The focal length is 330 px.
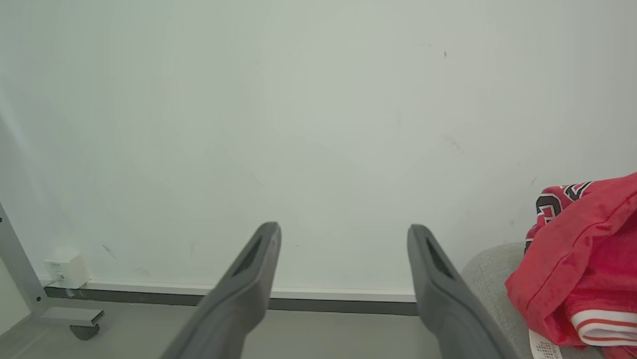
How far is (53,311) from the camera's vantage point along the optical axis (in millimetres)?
847

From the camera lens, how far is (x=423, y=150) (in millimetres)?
647

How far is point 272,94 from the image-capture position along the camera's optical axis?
68.1cm

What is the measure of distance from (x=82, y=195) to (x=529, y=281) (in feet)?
3.316

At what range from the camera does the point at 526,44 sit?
548 millimetres

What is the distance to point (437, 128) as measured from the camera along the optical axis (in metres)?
0.628

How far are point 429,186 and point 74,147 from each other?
84.6cm

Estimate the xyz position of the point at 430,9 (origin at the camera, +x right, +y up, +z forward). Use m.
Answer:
(0.194, 0.292, 0.569)

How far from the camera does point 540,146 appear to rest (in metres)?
0.591

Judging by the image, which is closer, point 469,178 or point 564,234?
point 564,234

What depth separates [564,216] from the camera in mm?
269

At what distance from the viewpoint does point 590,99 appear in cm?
54.7

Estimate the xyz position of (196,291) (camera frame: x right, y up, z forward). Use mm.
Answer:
(-336, -308, 893)

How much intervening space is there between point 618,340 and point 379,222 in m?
0.512

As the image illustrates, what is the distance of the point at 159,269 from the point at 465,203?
812mm

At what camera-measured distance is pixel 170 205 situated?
0.829m

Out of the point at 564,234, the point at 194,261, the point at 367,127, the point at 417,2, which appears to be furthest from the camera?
the point at 194,261

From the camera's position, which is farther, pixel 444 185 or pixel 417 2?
pixel 444 185

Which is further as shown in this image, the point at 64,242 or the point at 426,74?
the point at 64,242

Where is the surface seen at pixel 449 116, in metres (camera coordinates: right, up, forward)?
(0.250, 0.122, 0.615)

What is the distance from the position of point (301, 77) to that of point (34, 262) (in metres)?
0.987

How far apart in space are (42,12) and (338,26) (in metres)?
0.631

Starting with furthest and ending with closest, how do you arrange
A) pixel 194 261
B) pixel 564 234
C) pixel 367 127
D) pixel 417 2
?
pixel 194 261 > pixel 367 127 > pixel 417 2 > pixel 564 234
